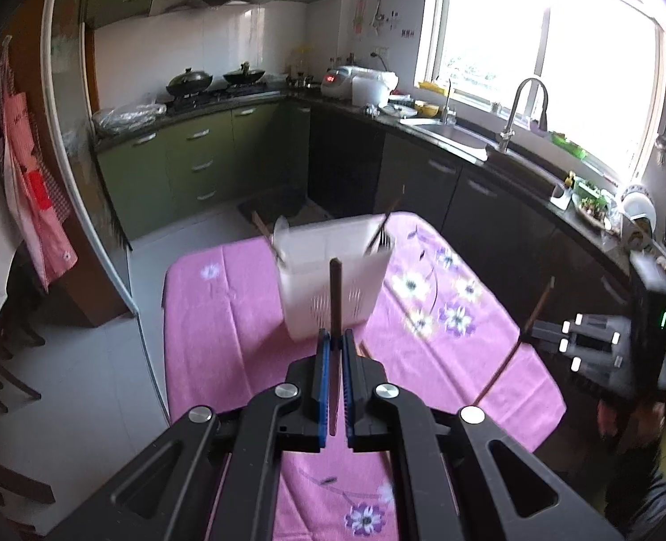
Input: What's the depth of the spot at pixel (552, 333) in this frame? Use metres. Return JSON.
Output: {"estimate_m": 0.193}
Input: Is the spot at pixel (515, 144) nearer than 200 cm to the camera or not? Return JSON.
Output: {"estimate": true}
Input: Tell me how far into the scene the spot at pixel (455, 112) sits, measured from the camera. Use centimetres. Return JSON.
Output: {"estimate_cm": 120.9}
